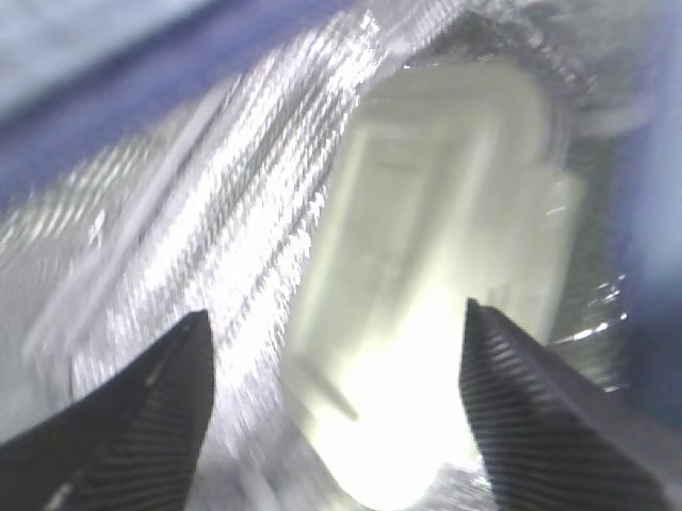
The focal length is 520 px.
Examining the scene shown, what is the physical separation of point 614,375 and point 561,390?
0.447 feet

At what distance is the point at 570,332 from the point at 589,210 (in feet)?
0.16

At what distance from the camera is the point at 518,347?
95mm

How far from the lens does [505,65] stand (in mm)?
248

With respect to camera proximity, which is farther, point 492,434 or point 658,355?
point 658,355

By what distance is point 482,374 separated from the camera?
0.294 ft

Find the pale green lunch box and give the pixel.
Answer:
(426, 266)

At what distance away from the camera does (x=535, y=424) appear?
74mm

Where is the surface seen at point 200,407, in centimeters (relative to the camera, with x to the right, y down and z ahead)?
(-2.5, 3.0, 9.1)

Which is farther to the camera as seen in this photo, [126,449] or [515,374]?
[515,374]

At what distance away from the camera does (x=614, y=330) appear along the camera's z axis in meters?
0.20

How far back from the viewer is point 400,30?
29.4 centimetres

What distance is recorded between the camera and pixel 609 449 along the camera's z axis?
2.67 inches

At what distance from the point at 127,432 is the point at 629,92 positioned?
215 mm

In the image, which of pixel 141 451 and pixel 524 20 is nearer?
pixel 141 451

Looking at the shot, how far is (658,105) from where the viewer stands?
0.20 m

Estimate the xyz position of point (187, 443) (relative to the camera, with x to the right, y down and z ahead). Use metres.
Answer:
(-0.025, 0.033, 0.083)

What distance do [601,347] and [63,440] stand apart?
19.0cm
